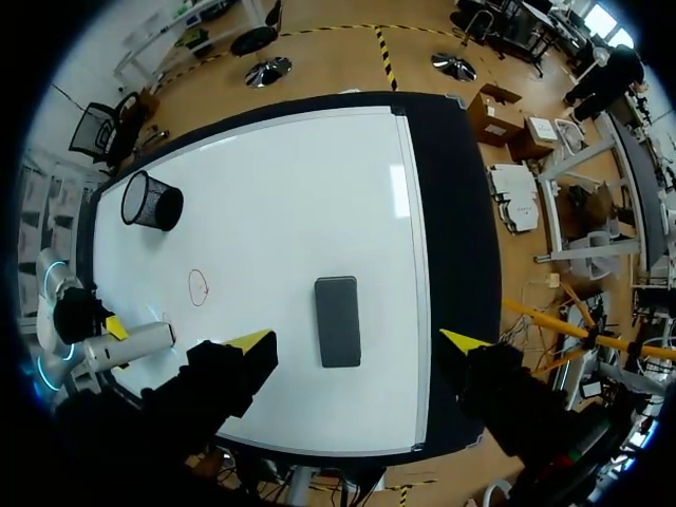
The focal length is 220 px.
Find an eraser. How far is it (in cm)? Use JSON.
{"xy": [338, 320], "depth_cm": 25.1}
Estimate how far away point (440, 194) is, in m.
0.293
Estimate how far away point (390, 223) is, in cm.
29.2
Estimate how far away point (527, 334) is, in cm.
97.9
